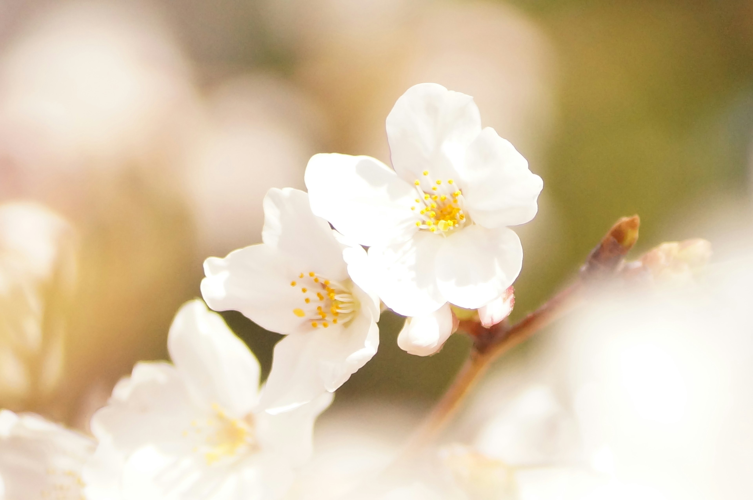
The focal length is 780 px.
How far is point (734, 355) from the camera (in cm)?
13.1
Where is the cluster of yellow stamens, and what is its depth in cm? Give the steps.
Pixel: (223, 436)
Edges: (183, 435), (255, 436)
Size in pixels = √((255 - 183)² + (436 - 435)²) = 72 px
Actual size ≈ 1.2 cm
Distance from the camera = focal length × actual size / size in pixels = 780 × 1.2 / 72 = 13.0 cm
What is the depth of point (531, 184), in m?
0.103
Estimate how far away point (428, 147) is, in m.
0.113
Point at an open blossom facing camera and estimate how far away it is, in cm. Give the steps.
Pixel: (431, 205)
Edges: (391, 113), (479, 307)
Size in pixels = √((479 - 391)² + (307 - 113)²) = 213 px
Actual size ≈ 3.0 cm
Distance from the camera = focal length × actual size / size in pixels = 780 × 3.0 / 213 = 11.0 cm
